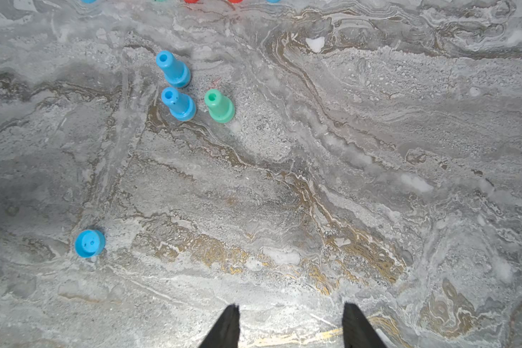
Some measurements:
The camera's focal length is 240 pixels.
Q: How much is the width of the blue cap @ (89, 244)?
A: approximately 3.1 cm
